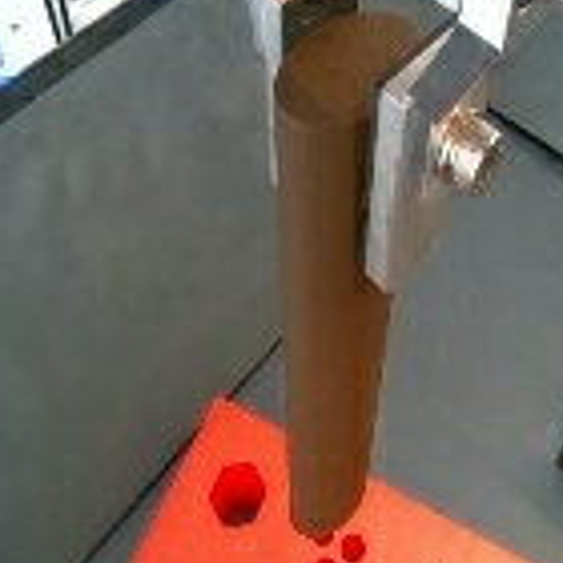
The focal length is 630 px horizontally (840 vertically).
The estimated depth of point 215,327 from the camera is 48.5 centimeters.
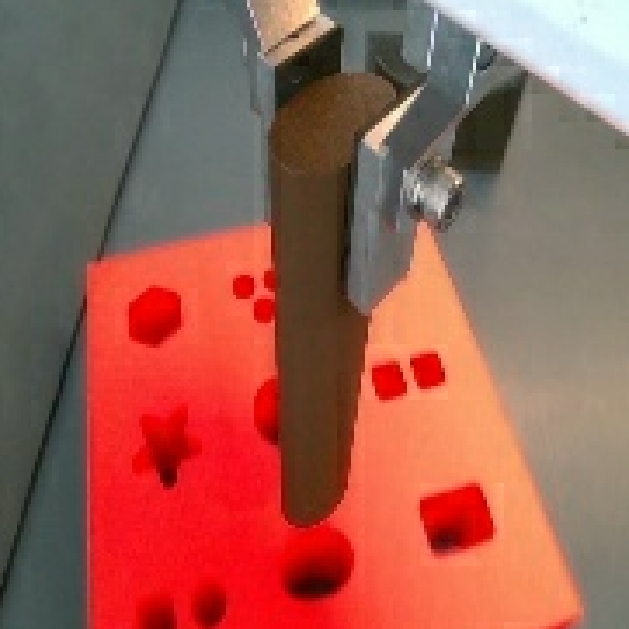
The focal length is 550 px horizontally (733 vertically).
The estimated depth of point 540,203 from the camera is 47.2 centimeters.
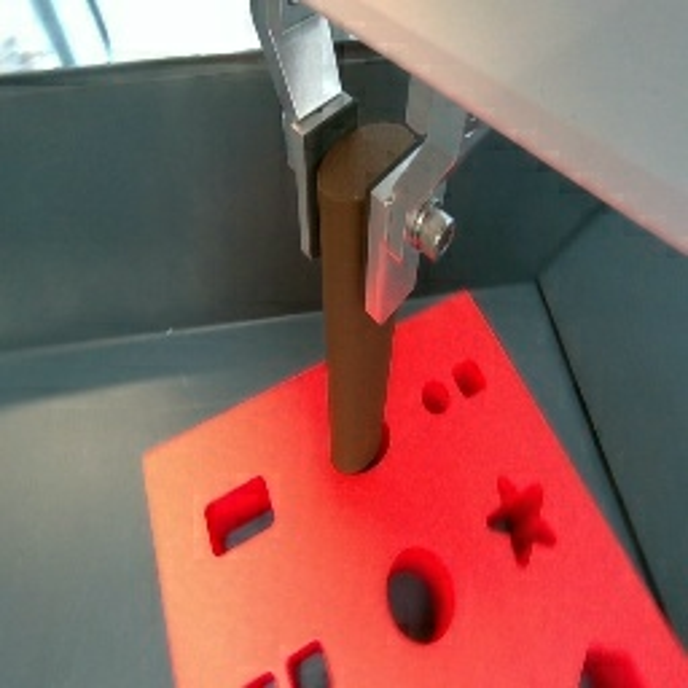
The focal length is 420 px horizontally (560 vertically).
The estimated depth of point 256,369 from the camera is 32.8 centimeters.
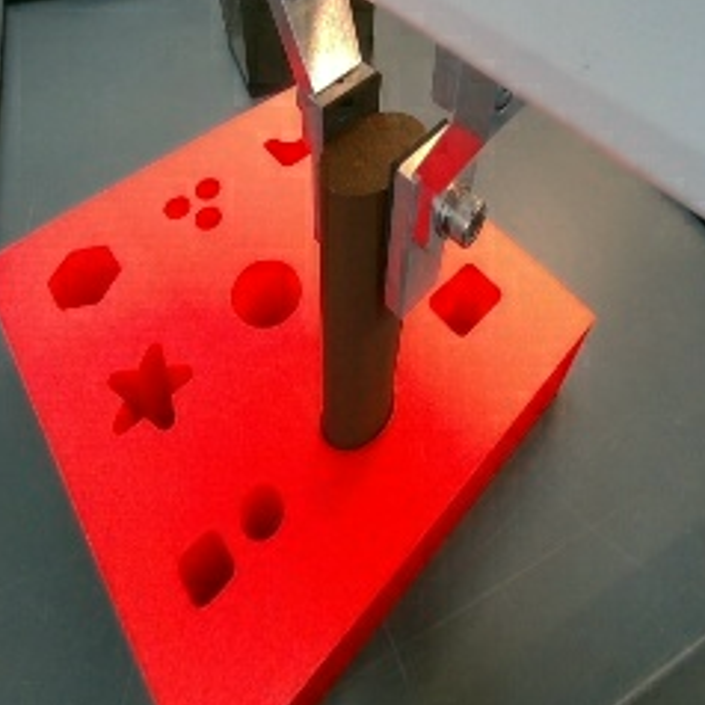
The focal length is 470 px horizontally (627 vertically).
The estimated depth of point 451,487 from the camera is 19.1 centimeters.
